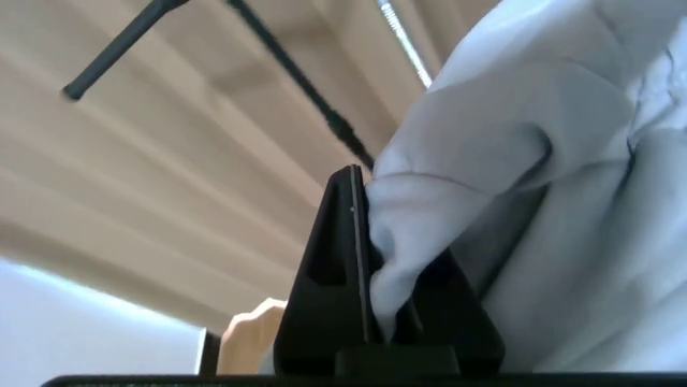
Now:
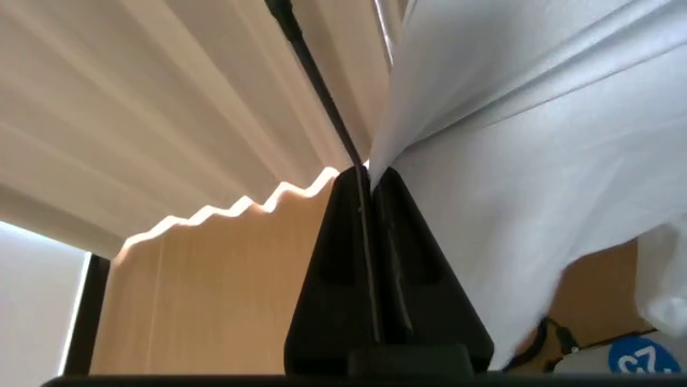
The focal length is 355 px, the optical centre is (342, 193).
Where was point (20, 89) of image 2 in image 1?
[155, 206]
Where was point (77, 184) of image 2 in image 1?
[193, 273]
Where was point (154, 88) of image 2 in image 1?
[249, 192]
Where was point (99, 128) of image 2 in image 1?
[208, 228]
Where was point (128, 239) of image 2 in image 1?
[233, 318]
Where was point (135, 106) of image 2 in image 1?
[235, 208]
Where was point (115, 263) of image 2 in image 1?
[224, 338]
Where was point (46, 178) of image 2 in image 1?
[171, 270]
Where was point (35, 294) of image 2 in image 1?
[164, 369]
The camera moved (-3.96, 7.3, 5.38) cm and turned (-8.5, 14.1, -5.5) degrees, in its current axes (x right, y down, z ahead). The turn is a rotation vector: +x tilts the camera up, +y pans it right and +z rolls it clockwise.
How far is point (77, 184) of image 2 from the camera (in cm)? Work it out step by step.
Match in image 1: (193, 273)
Lens distortion: small
Without the rotation = (193, 273) rotated by (8.5, -14.1, 5.5) degrees = (75, 206)
Shift in y = 206 - 184 = 22 px
Pixels from centre = 206 - 193 = 13 px
Depth = (focal length * move down - pixels from centre * move ahead) / shift = (355 * 7.3 - 13 * 5.38) / 22 = (2591.5 - 69.94) / 22 = 2521.56 / 22 = 114.6 cm
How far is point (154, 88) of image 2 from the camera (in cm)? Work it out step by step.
Match in image 1: (249, 192)
Lens distortion: small
Without the rotation = (249, 192) rotated by (8.5, -14.1, 5.5) degrees = (148, 121)
Shift in y = 121 - 88 = 33 px
Pixels from centre = 121 - 193 = -72 px
Depth = (focal length * move down - pixels from centre * move ahead) / shift = (355 * 7.3 - (-72) * 5.38) / 33 = (2591.5 - (-387.36)) / 33 = 2978.86 / 33 = 90.3 cm
